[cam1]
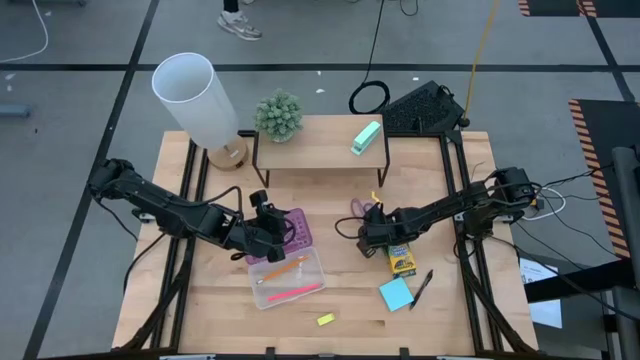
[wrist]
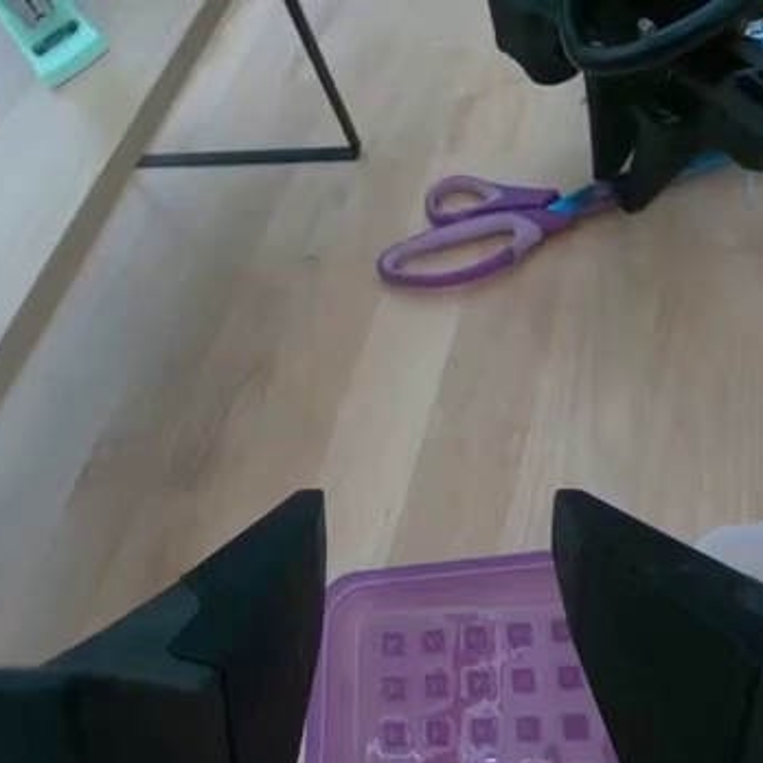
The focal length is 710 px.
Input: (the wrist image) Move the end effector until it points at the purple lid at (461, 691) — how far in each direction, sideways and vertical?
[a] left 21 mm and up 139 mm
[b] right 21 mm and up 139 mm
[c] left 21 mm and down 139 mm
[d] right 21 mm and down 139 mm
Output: d
